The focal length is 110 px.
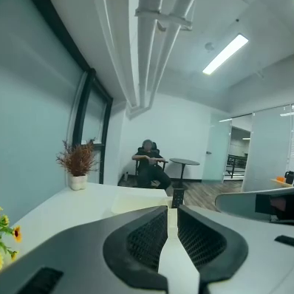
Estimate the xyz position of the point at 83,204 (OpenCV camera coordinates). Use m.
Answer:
(-0.303, 0.259, 0.473)

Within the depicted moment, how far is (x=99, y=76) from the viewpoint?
4.259 ft

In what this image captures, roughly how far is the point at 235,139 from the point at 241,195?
167.73 inches

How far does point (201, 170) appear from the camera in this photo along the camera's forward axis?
10.424ft

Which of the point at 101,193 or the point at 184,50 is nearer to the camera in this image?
the point at 101,193

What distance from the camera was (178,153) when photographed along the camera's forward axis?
315.0 cm

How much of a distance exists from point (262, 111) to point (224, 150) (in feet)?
5.671

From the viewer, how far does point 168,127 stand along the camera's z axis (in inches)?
123.59

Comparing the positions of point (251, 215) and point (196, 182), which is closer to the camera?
point (251, 215)

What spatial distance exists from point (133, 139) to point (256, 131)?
3390mm

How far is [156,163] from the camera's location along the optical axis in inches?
85.42

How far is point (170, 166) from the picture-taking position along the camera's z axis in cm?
315.6

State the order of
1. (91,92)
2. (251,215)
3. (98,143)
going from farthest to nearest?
(98,143) → (91,92) → (251,215)

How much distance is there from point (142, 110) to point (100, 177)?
6.751 ft

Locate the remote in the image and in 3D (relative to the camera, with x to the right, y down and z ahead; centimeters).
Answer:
[177,198], at (10.7, 19.0, 37.5)

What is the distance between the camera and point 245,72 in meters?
1.966

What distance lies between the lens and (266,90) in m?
1.642

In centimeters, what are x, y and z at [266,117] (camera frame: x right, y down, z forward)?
(288.8, -77.1, 171.6)
